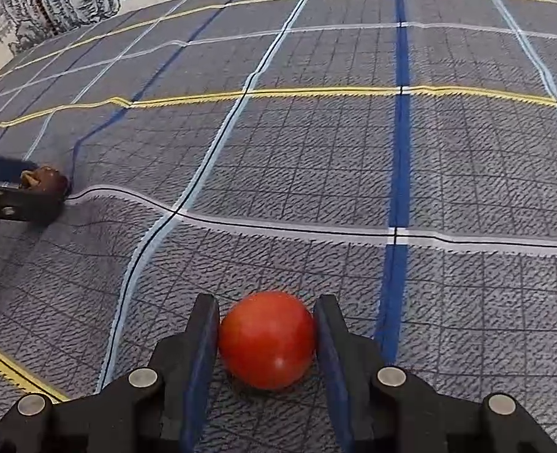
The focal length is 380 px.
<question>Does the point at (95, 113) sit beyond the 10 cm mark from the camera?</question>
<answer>yes</answer>
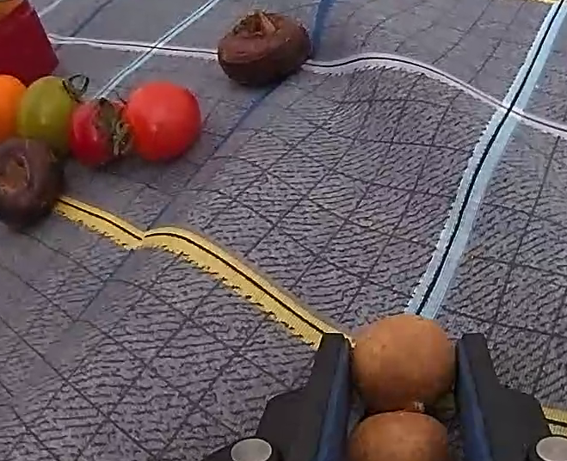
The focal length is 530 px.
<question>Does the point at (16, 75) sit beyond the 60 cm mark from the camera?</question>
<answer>no</answer>
